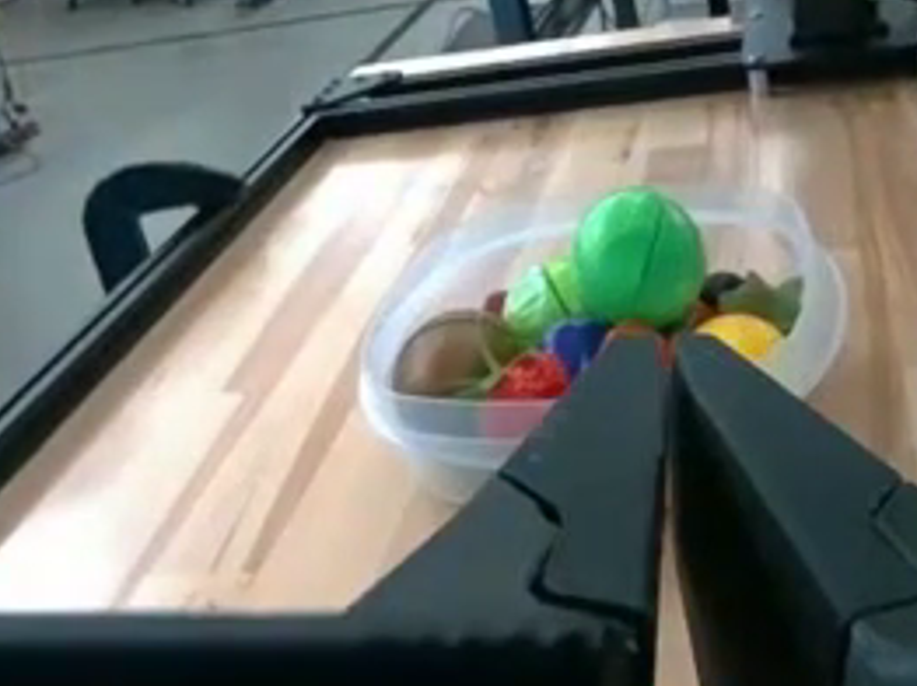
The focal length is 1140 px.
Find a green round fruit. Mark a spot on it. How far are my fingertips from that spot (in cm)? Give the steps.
Where the fingertips would meet: pixel (685, 394), depth ≈ 11.0 cm
Green round fruit: pixel (635, 250), depth ≈ 39.2 cm
Ahead = object depth - fingertip depth = 39.2 - 11.0 = 28.2 cm
Right of the fingertips ≈ 0.9 cm
Down from the fingertips ≈ 0.0 cm
Total distance = sqrt(ahead^2 + right^2 + down^2) = sqrt(28.2^2 + 0.9^2 + 0.0^2) = 28.2 cm
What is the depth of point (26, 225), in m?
3.135
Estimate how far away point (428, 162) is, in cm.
72.4
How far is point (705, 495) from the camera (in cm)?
8.7
